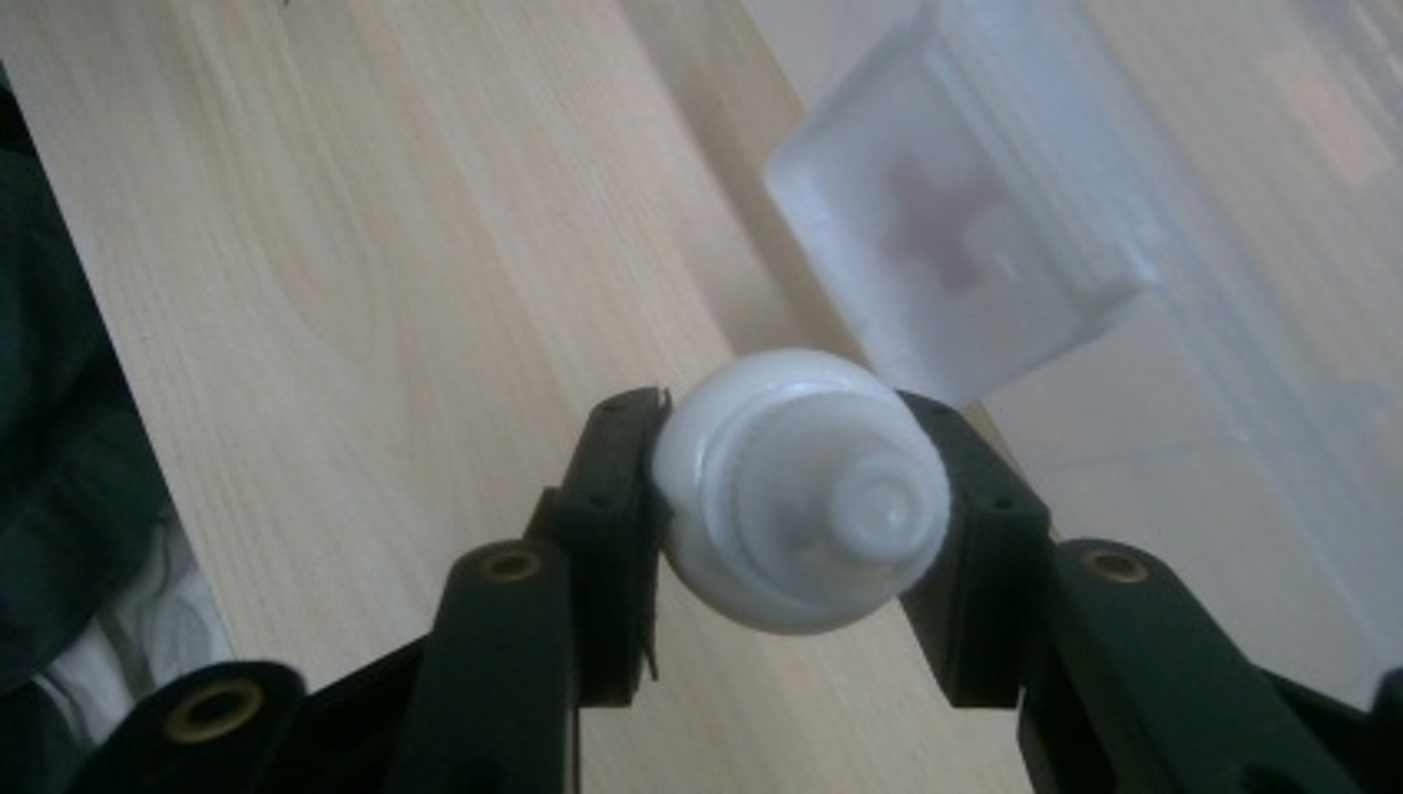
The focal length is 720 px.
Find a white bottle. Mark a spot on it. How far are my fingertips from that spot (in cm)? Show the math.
Where the fingertips would meet: at (757, 438), depth ≈ 11.2 cm
White bottle: at (802, 481), depth ≈ 7.1 cm
Forward = object depth − fingertip depth = 7.1 − 11.2 = -4.1 cm
Right of the fingertips ≈ 0.1 cm
Down from the fingertips ≈ 0.2 cm
Total distance = √(forward² + right² + down²) = √((-4.1)² + 0.1² + 0.2²) = 4.1 cm
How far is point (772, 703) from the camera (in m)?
0.19
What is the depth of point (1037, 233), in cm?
12.5
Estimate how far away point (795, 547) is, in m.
0.07
